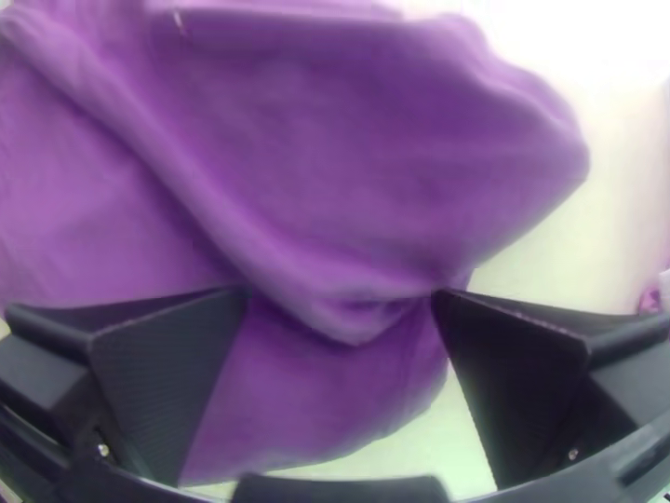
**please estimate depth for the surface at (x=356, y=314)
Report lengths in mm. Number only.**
109

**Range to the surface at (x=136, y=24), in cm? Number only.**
10

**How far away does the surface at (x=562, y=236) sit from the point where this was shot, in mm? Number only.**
129

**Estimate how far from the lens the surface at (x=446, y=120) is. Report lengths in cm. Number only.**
11

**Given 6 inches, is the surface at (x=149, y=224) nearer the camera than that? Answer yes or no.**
Yes.

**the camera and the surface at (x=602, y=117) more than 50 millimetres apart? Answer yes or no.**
Yes.

